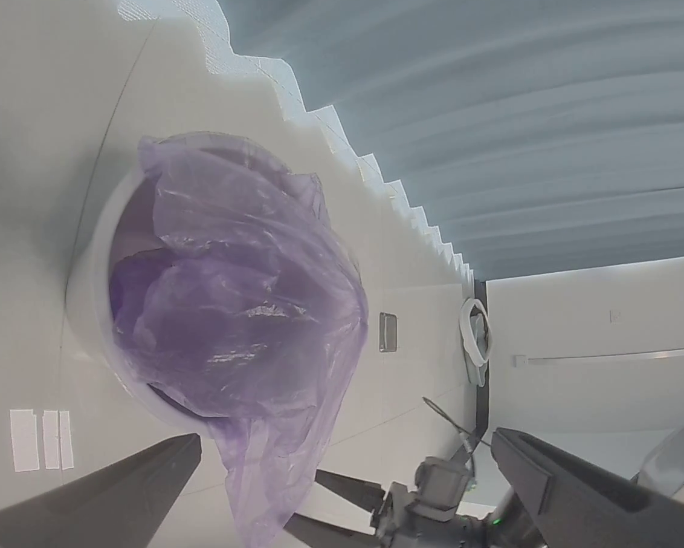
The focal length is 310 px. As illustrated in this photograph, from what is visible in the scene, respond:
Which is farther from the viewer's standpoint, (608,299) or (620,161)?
(608,299)

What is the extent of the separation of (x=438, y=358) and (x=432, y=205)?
66.7cm

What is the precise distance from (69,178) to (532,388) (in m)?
2.346

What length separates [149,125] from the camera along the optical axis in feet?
1.277

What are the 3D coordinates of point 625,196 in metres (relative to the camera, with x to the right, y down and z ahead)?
(1.016, -0.283, 0.870)

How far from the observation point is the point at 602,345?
1.600m

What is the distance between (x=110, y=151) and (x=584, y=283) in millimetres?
2325

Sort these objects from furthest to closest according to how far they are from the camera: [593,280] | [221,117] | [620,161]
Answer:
[593,280], [620,161], [221,117]

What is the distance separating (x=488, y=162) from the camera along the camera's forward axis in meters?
0.849

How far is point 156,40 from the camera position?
0.391 m

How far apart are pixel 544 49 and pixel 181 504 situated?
3.269ft

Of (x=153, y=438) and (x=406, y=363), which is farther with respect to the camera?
(x=406, y=363)

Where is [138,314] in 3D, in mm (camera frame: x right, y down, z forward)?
(-111, 22, 151)

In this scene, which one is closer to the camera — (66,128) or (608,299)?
(66,128)

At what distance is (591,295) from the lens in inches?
66.18

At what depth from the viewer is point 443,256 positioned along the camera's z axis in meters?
1.527

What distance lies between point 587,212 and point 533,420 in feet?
4.713

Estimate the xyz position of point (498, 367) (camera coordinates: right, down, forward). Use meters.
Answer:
(1.067, 0.630, 1.946)

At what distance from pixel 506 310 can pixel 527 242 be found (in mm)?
736

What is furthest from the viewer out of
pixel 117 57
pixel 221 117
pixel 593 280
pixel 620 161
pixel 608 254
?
pixel 593 280

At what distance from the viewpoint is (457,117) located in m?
0.680

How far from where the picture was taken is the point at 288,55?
590 mm

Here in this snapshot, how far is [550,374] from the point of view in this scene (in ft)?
5.739
